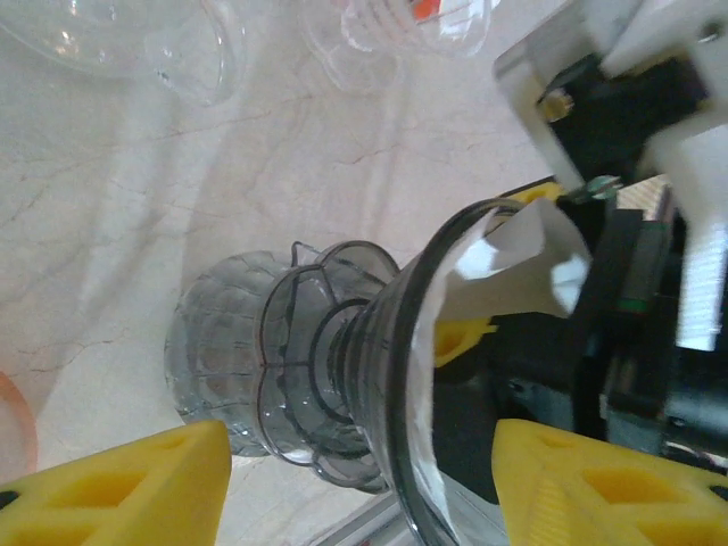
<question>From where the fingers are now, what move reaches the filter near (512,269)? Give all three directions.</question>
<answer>4.3 cm right, 1.9 cm up and 4.4 cm forward, gripper frame.</answer>
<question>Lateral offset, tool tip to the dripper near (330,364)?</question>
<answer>1.0 cm left to line up with the dripper near (330,364).</answer>
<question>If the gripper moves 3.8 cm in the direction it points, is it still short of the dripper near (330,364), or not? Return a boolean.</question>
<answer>True</answer>
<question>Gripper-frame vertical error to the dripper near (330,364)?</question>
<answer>In the gripper's own frame, the vertical correction needed to align with the dripper near (330,364) is 3.0 cm down.</answer>
